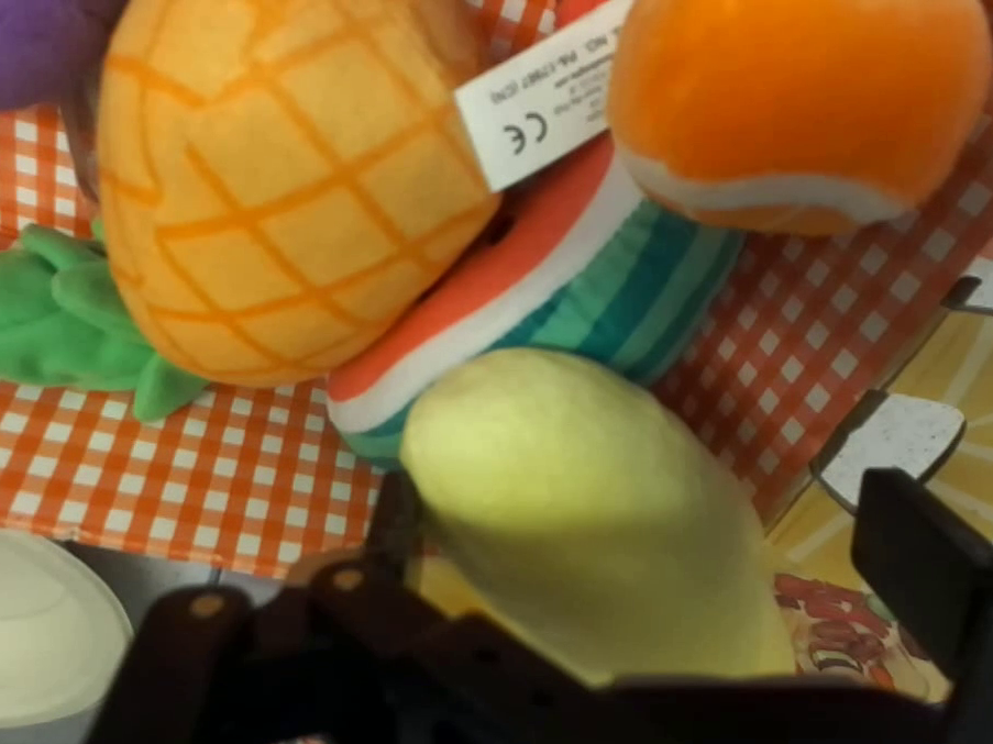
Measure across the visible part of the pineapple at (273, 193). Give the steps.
True size: about 7.6 cm
Edges: (99, 193), (494, 193)
Size in pixels = 494 - 99 = 395 px
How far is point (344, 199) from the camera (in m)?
0.141
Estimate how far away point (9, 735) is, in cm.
41.7
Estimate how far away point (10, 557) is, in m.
0.338
